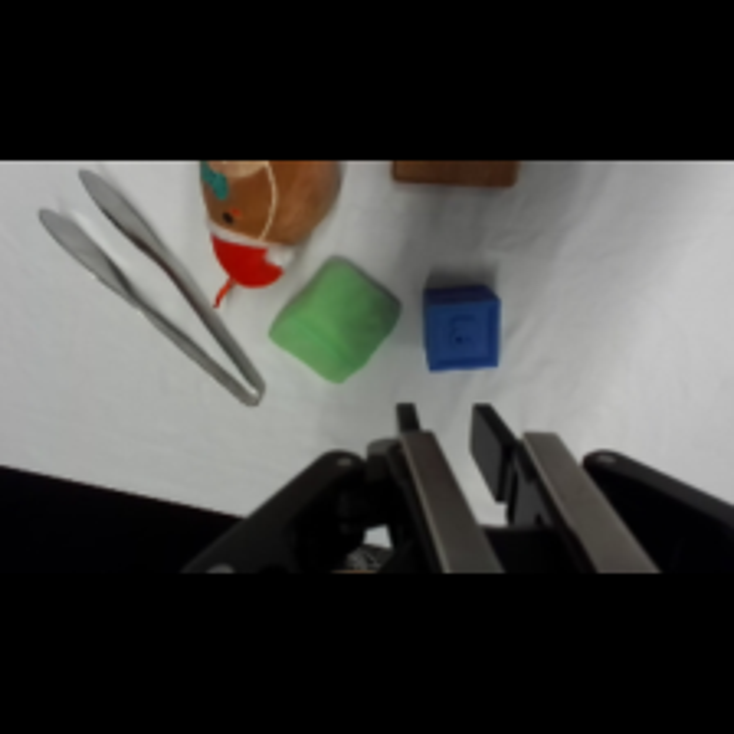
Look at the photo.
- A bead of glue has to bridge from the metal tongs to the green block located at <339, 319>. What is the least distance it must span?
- 4.2 cm
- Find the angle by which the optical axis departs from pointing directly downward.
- 23 degrees
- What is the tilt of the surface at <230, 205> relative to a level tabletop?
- 20 degrees
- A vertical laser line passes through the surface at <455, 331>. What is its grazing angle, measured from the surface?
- 89 degrees
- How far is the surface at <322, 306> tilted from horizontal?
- 31 degrees
